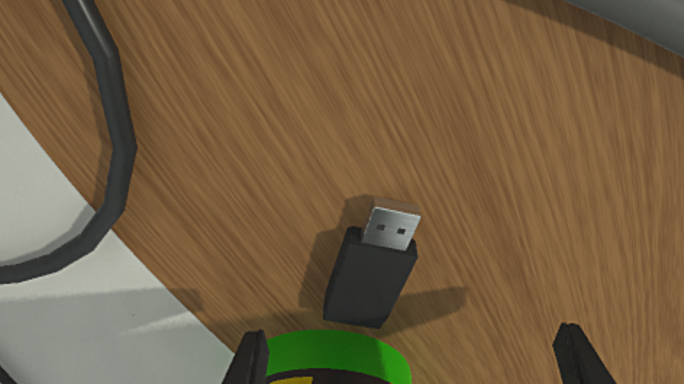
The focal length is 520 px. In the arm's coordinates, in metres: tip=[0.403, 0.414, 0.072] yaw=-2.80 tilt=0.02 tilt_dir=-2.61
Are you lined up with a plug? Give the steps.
Plug: at (373, 265)
Going straight down, the gripper lands at: (408, 281)
Offset right in the picture ≈ -0.010 m
Offset up in the picture ≈ 0.015 m
Picture right, in the arm's axes = (cos(yaw), sin(yaw)) = (cos(-2.80), sin(-2.80)) = (-0.942, -0.335)
Picture up, in the arm's axes = (-sin(yaw), cos(yaw)) = (0.335, -0.942)
Move = offset right × picture right + offset up × picture up = -0.010 × (-0.942, -0.335) + 0.015 × (0.335, -0.942) = (0.014, -0.011) m
Target = tip + move = (0.403, 0.414) + (0.014, -0.011) = (0.417, 0.403) m
Length of the move = √(0.014² + (-0.011)²) = 0.018 m
Lined up (within 0.02 m)? 0.018 < 0.02, so yes
